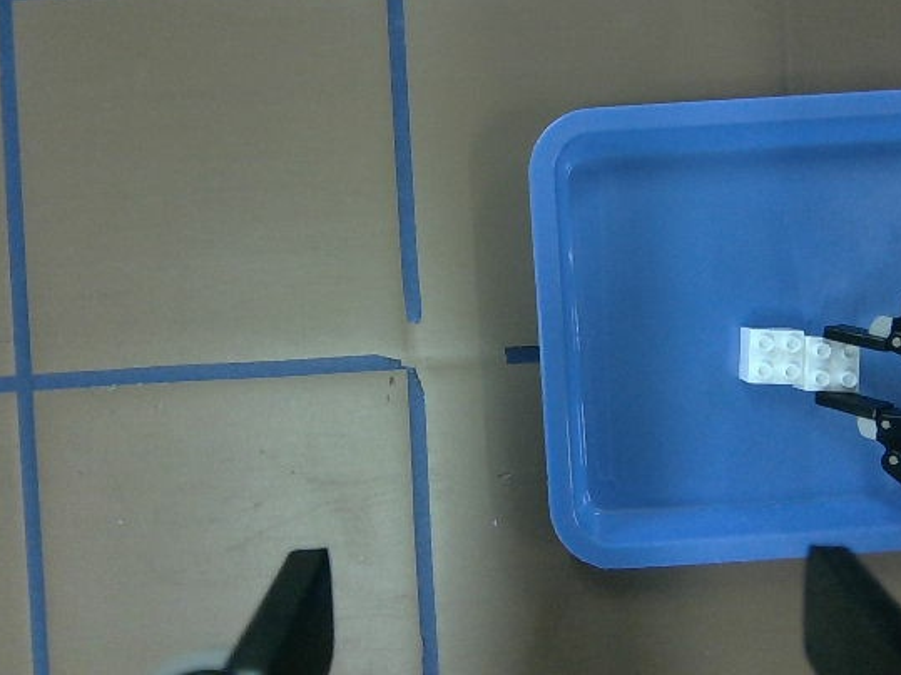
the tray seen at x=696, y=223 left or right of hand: right
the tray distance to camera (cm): 47.5
